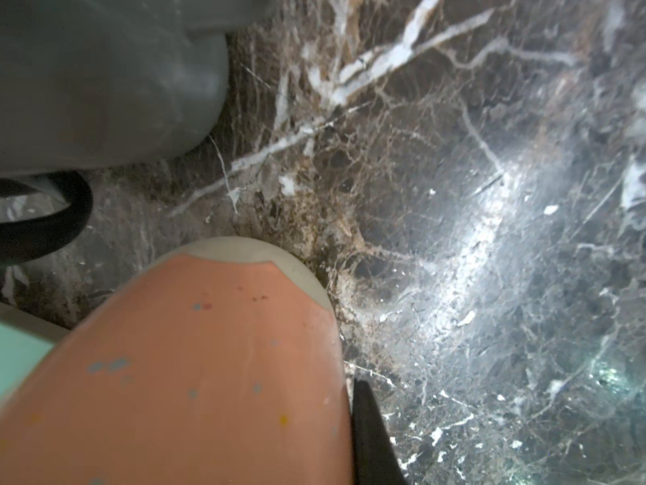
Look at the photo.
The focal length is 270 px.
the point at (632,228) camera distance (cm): 11
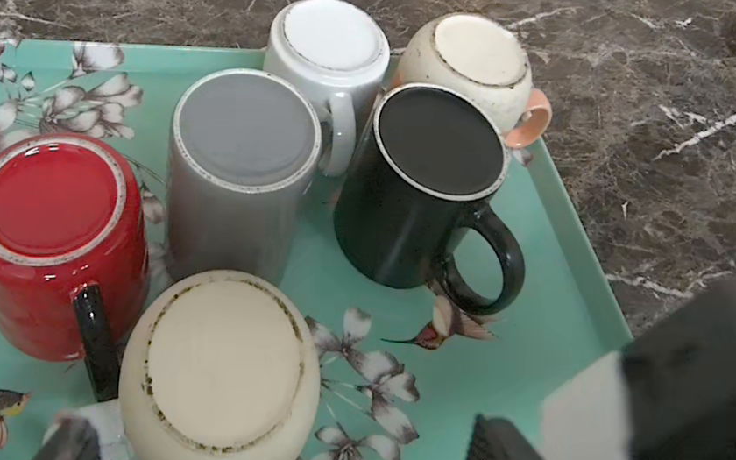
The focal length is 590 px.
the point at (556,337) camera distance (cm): 42
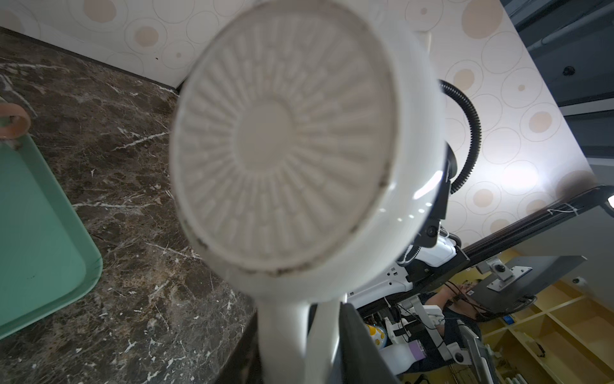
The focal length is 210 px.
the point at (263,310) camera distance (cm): 6
